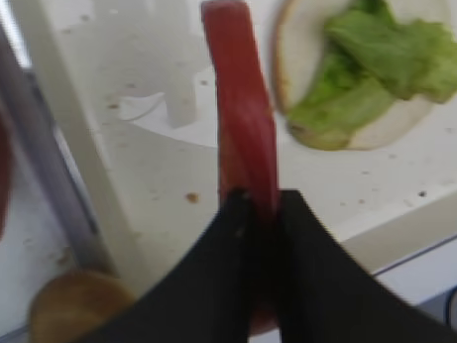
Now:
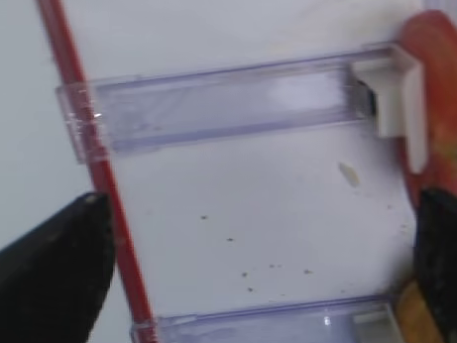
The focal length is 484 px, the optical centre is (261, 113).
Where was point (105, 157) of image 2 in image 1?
out of view
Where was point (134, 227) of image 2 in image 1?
out of view
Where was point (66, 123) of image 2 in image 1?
out of view
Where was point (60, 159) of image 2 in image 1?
out of view
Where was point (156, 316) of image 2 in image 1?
out of view
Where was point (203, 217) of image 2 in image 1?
out of view
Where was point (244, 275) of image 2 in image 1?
out of view
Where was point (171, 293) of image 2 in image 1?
out of view
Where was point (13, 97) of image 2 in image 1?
out of view
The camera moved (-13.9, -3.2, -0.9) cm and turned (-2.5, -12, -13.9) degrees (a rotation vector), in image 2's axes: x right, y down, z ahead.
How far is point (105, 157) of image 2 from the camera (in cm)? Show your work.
Match in image 1: out of view, so can't triangulate
Estimated depth ≈ 24.0 cm
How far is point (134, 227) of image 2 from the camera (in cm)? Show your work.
Match in image 1: out of view, so can't triangulate
Estimated depth ≈ 25.5 cm
